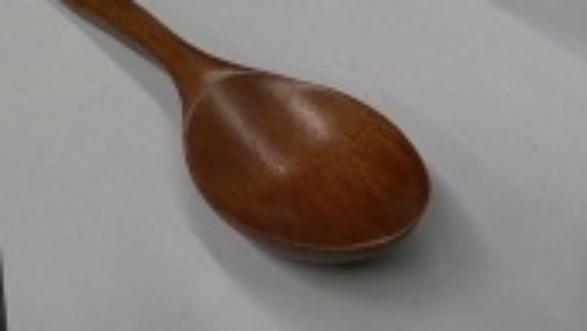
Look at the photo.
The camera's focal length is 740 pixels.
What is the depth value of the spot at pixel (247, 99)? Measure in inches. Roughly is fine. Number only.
6
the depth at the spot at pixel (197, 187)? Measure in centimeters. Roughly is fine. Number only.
16
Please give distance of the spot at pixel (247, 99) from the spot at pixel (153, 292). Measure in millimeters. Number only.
46
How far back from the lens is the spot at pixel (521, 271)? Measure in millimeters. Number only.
146
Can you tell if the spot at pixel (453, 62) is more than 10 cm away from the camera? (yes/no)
yes
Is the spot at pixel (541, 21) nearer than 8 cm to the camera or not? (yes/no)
no
